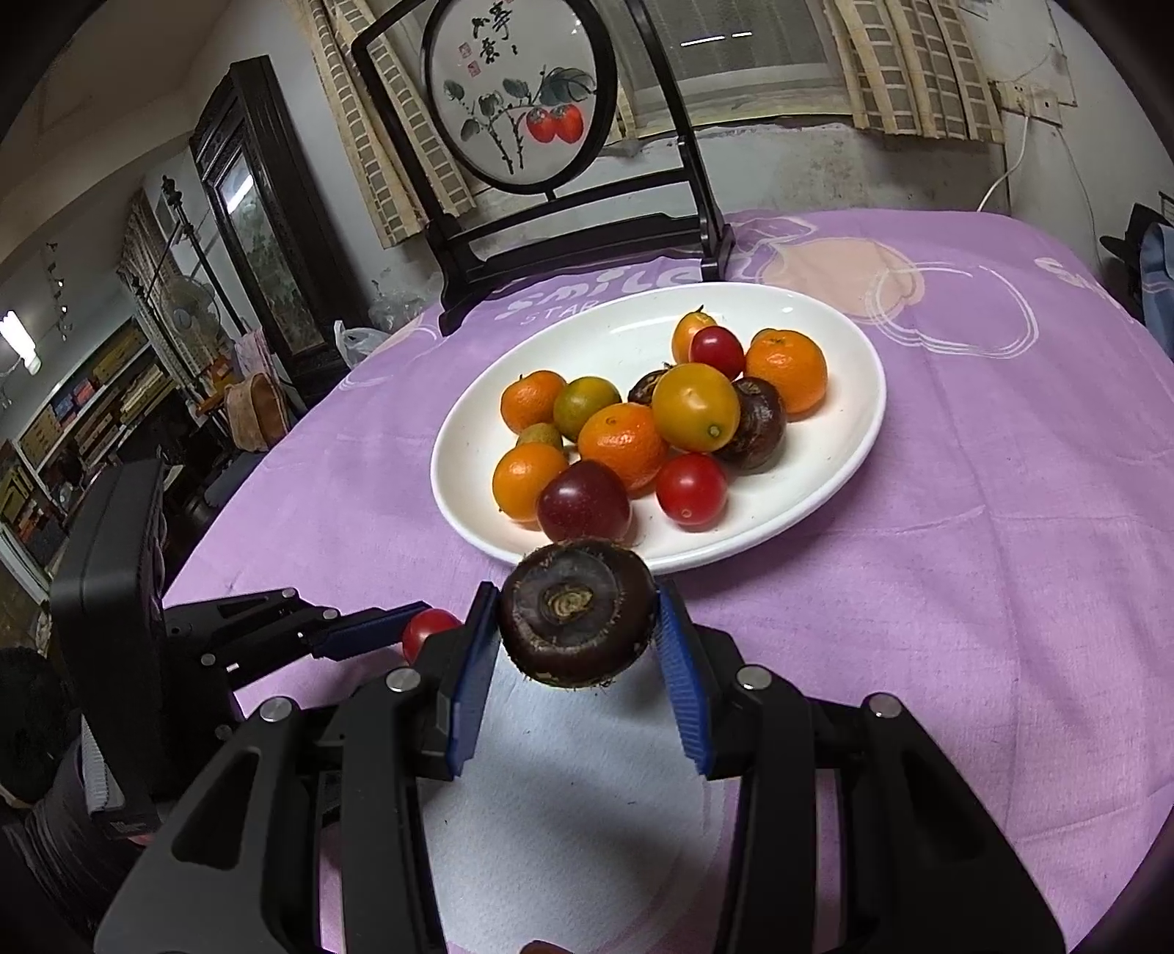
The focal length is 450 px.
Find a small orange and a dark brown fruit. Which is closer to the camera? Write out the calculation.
Small orange: pixel (527, 468), depth ~ 20.6 cm
Dark brown fruit: pixel (577, 614), depth ~ 10.7 cm
Compare the depths: 10.7 < 20.6
Closer to the camera: dark brown fruit
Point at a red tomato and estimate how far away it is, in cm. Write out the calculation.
Pixel: (690, 485)
Endpoints: (667, 514), (718, 463)
Size in the image = sqrt((718 - 667)**2 + (514 - 463)**2) = 72 px
Actual size ~ 2.9 cm
Distance from the camera = focal length * actual size / size in the image = 450 * 2.9 / 72 = 18.1 cm
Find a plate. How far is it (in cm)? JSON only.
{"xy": [617, 339], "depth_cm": 33.2}
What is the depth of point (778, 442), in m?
0.189
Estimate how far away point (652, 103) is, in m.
0.767
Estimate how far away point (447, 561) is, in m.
0.237
